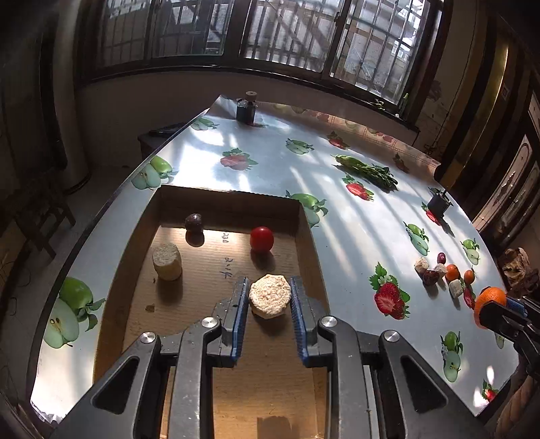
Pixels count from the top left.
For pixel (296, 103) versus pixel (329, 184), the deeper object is pixel (296, 103).
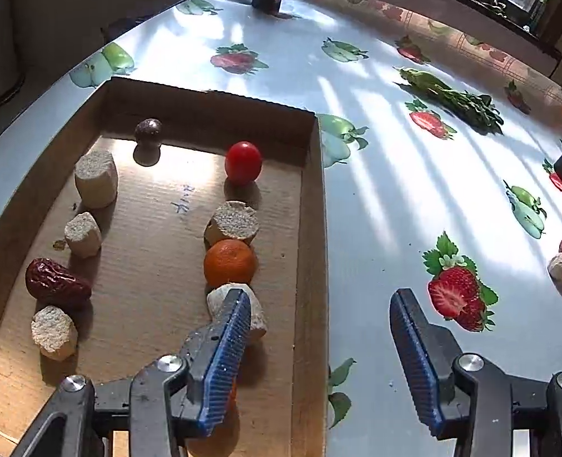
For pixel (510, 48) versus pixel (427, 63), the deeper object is pixel (510, 48).
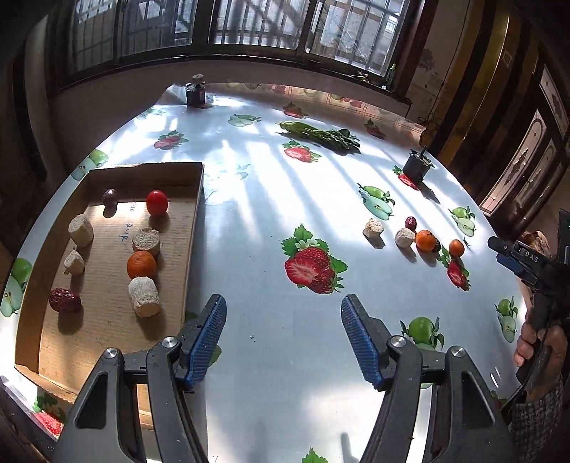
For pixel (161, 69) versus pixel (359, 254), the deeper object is pixel (161, 69).
